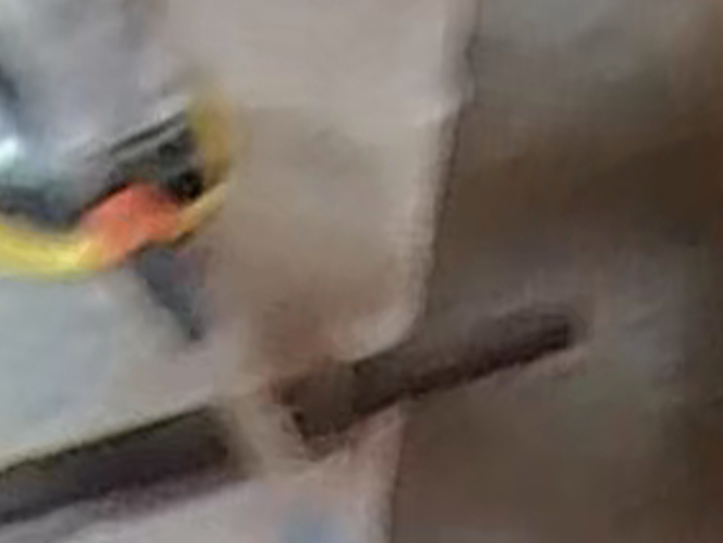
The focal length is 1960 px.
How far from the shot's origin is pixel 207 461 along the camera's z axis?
2.211 feet

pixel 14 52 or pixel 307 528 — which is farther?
pixel 14 52

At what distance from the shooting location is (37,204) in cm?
74.9

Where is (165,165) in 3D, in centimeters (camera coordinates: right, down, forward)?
(-7.1, -3.8, 71.1)

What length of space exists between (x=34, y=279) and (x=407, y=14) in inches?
8.47

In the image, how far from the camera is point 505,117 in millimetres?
1826

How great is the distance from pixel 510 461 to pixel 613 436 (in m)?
0.08

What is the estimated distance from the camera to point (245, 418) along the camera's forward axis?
2.230 feet

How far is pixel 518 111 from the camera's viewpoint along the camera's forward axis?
6.006ft

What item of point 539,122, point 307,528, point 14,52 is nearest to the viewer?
point 307,528

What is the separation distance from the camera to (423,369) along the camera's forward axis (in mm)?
700

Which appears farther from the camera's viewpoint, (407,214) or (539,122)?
(539,122)

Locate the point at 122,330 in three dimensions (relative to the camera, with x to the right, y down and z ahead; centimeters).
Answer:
(-8.6, 2.1, 70.9)

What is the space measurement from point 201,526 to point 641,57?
126.2cm

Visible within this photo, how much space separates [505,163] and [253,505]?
119.2 centimetres

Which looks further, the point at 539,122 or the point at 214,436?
the point at 539,122

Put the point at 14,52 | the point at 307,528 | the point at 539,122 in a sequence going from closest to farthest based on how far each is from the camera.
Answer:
the point at 307,528, the point at 14,52, the point at 539,122

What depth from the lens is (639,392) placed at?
4.946 ft

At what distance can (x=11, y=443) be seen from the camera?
700 millimetres

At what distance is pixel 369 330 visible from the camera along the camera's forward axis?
72.2 cm

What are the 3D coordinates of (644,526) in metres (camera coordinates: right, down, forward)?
(0.221, 0.199, 1.522)

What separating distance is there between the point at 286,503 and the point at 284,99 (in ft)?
0.65

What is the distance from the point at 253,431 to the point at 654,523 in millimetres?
900
